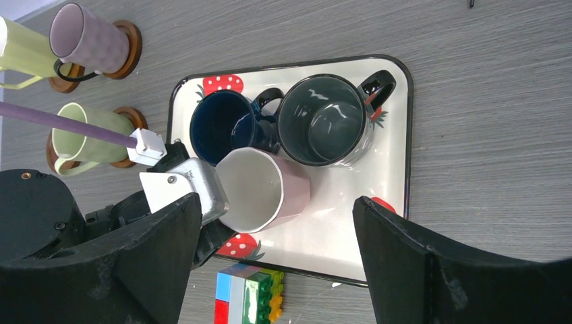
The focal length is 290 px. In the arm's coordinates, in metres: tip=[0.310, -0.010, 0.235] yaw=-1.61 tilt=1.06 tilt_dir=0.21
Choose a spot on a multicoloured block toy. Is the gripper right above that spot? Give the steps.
Multicoloured block toy: at (249, 285)
Spot straight below the gripper: (352, 202)
Error right in the picture ~ -0.110 m
Error up in the picture ~ -0.094 m
Picture right, in the arm's axes = (cos(yaw), sin(yaw)) = (cos(-1.61), sin(-1.61)) = (-0.039, -0.999)
Picture up, in the arm's axes = (-sin(yaw), cos(yaw)) = (0.999, -0.039)
Move = error right * picture right + error up * picture up = -0.110 * (-0.039, -0.999) + (-0.094) * (0.999, -0.039) = (-0.090, 0.114) m
Target = tip + move = (0.310, -0.010) + (-0.090, 0.114) = (0.220, 0.104) m
Distance to move = sqrt((-0.090)**2 + 0.114**2) = 0.145 m
Lined up (within 0.02 m)? 0.145 >= 0.02, so no
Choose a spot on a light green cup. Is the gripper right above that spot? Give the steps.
Light green cup: at (98, 151)
Spot straight below the gripper: (352, 202)
Error right in the picture ~ -0.370 m
Error up in the picture ~ 0.077 m
Picture right, in the arm's axes = (cos(yaw), sin(yaw)) = (cos(-1.61), sin(-1.61)) = (-0.039, -0.999)
Picture up, in the arm's axes = (-sin(yaw), cos(yaw)) = (0.999, -0.039)
Move = error right * picture right + error up * picture up = -0.370 * (-0.039, -0.999) + 0.077 * (0.999, -0.039) = (0.091, 0.367) m
Target = tip + move = (0.310, -0.010) + (0.091, 0.367) = (0.401, 0.357) m
Distance to move = sqrt(0.091**2 + 0.367**2) = 0.378 m
Lined up (within 0.02 m)? 0.378 >= 0.02, so no
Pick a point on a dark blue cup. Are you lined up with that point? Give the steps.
Dark blue cup: at (231, 126)
Spot straight below the gripper: (352, 202)
Error right in the picture ~ -0.157 m
Error up in the picture ~ 0.103 m
Picture right, in the arm's axes = (cos(yaw), sin(yaw)) = (cos(-1.61), sin(-1.61)) = (-0.039, -0.999)
Picture up, in the arm's axes = (-sin(yaw), cos(yaw)) = (0.999, -0.039)
Move = error right * picture right + error up * picture up = -0.157 * (-0.039, -0.999) + 0.103 * (0.999, -0.039) = (0.109, 0.153) m
Target = tip + move = (0.310, -0.010) + (0.109, 0.153) = (0.419, 0.143) m
Distance to move = sqrt(0.109**2 + 0.153**2) = 0.188 m
Lined up (within 0.02 m)? 0.188 >= 0.02, so no
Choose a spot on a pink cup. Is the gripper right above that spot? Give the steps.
Pink cup: at (265, 181)
Spot straight below the gripper: (352, 202)
Error right in the picture ~ -0.093 m
Error up in the picture ~ 0.023 m
Picture right, in the arm's axes = (cos(yaw), sin(yaw)) = (cos(-1.61), sin(-1.61)) = (-0.039, -0.999)
Picture up, in the arm's axes = (-sin(yaw), cos(yaw)) = (0.999, -0.039)
Move = error right * picture right + error up * picture up = -0.093 * (-0.039, -0.999) + 0.023 * (0.999, -0.039) = (0.027, 0.092) m
Target = tip + move = (0.310, -0.010) + (0.027, 0.092) = (0.337, 0.082) m
Distance to move = sqrt(0.027**2 + 0.092**2) = 0.096 m
Lined up (within 0.02 m)? 0.096 >= 0.02, so no
